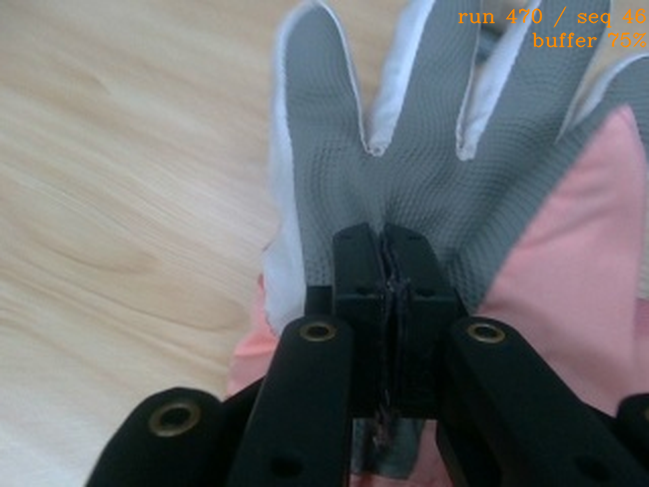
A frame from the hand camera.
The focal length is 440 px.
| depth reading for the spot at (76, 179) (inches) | 7.3 |
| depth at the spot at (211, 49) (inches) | 8.2 |
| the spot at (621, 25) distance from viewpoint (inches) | 7.8 |
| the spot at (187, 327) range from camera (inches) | 6.2 |
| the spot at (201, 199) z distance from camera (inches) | 7.0 |
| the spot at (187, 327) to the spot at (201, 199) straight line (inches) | 2.0 |
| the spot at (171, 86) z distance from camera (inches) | 7.9 |
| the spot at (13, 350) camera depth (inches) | 6.2 |
